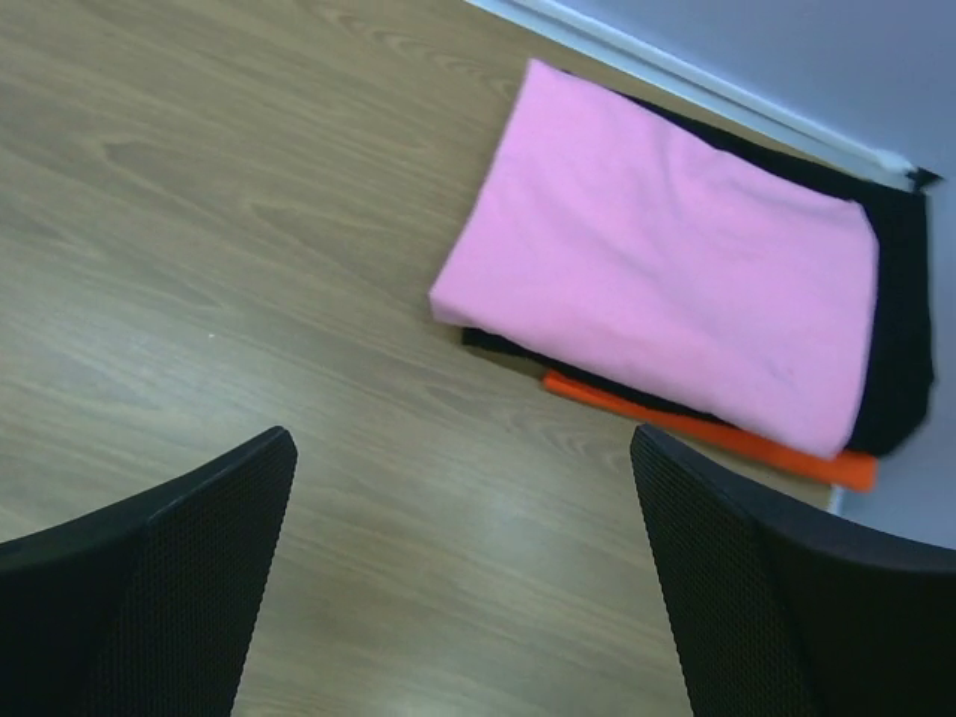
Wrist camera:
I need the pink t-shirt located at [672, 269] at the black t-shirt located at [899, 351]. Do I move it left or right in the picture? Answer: Right
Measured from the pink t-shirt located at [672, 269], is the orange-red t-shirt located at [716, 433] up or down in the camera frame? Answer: Down
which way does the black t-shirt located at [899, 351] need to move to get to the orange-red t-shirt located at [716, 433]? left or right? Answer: Left
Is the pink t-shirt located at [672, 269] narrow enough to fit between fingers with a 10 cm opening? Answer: No
